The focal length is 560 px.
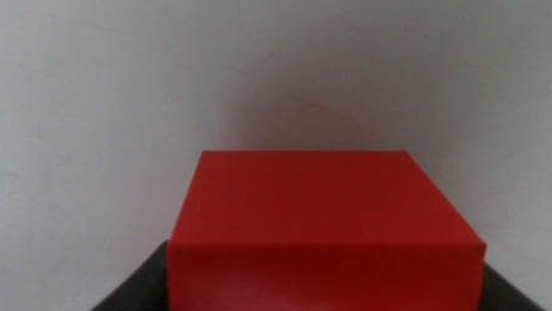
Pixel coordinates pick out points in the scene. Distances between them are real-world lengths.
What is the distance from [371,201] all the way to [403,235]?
14mm

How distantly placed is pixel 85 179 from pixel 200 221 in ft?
0.19

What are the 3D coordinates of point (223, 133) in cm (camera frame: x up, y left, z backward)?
(0.5, 1.3, -13.5)

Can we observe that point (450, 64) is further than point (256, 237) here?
Yes

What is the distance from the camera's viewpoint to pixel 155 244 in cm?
14.2

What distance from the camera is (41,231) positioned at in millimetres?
140

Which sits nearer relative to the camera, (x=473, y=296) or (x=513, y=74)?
(x=473, y=296)

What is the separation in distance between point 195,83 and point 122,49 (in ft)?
0.06

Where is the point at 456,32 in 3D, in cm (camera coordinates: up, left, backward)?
(2.9, -4.3, -13.3)

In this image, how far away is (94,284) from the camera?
0.14m

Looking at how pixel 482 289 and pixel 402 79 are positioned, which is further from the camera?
pixel 402 79

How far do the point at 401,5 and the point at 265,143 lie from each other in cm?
4.6

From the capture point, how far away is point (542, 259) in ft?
0.49

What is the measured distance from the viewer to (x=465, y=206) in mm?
144

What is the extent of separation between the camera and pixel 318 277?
0.284ft

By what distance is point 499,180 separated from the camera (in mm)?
143

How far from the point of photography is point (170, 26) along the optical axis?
0.13 m

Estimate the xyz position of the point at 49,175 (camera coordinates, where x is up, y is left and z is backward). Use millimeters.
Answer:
(-5, 55, -137)

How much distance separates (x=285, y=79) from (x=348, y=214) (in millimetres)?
47

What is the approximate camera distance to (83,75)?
13.1 cm

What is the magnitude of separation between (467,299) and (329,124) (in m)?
0.06
